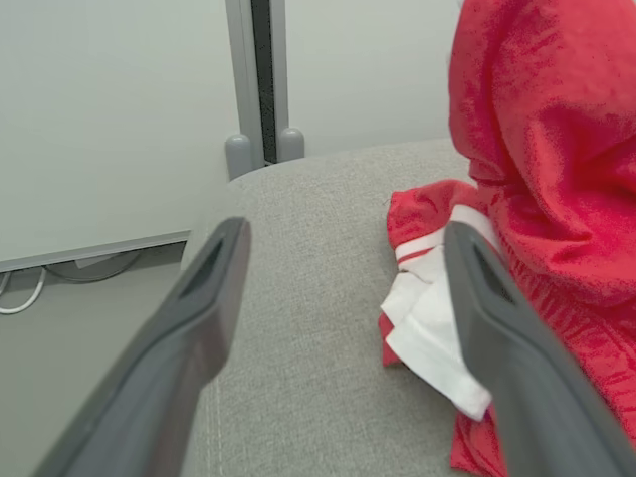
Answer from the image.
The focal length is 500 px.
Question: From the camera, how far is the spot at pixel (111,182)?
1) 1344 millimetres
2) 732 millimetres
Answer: 2

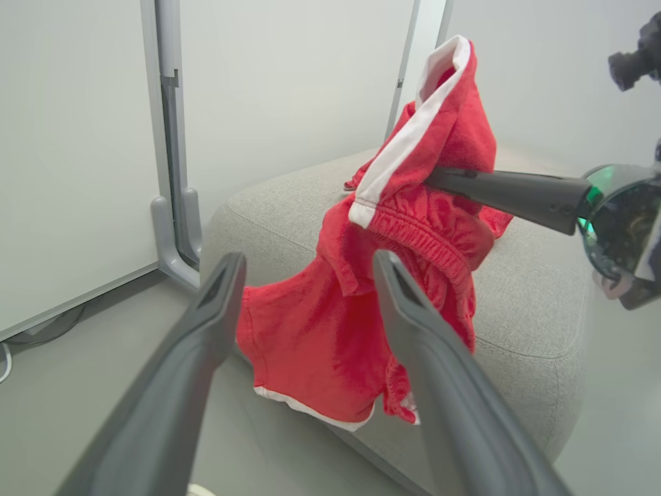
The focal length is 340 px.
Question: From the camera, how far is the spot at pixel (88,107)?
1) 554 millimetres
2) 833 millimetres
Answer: 1

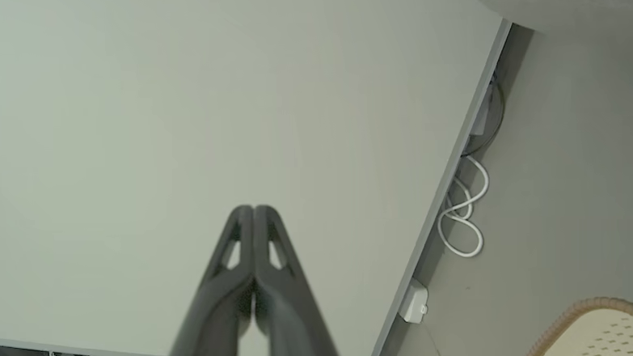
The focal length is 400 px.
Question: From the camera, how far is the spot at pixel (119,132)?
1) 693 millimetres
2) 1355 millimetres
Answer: 1

